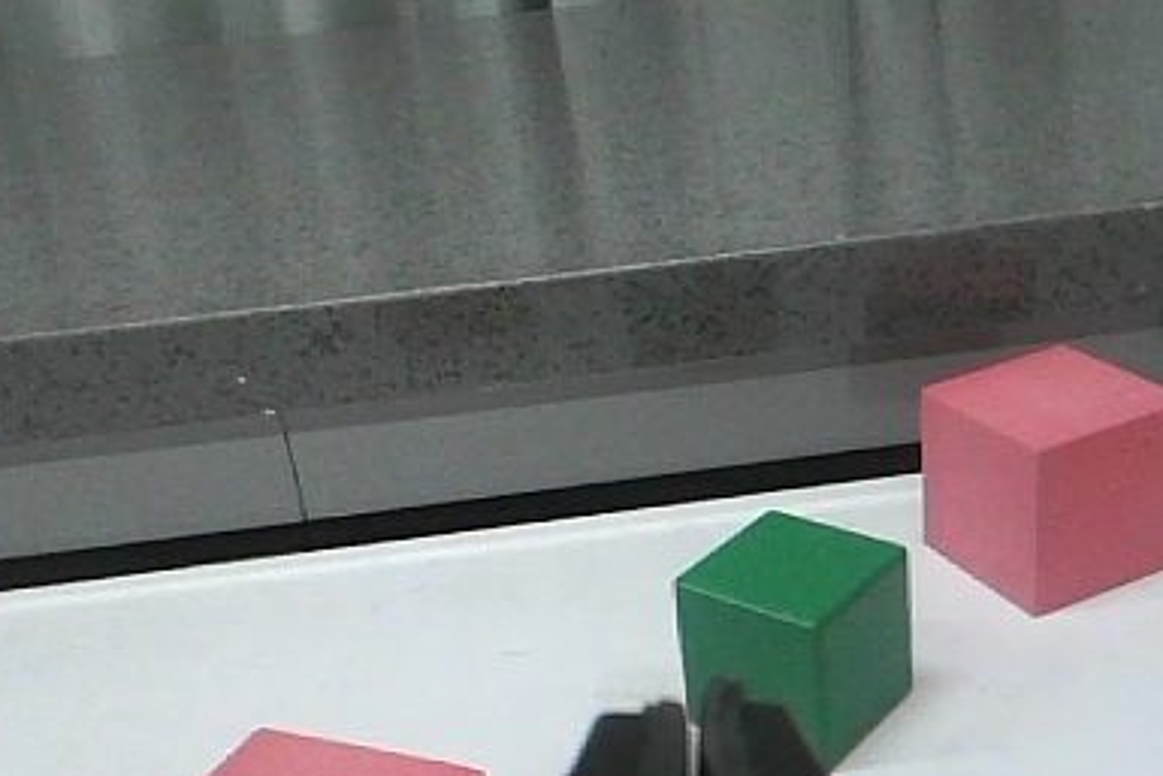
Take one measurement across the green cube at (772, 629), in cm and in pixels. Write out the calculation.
Real size ≈ 7.2 cm
Opposite edges: (677, 604), (910, 666)
Size in pixels = √((910 - 677)² + (666 - 604)²) = 241 px
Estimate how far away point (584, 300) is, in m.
0.521
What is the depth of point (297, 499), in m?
0.561
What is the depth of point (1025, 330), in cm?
54.2
